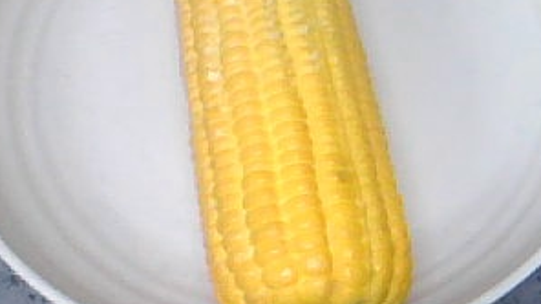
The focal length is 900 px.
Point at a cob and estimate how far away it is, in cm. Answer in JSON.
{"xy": [306, 237], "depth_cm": 20.0}
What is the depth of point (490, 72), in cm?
27.2
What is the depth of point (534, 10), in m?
0.279
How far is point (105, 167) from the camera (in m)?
0.256
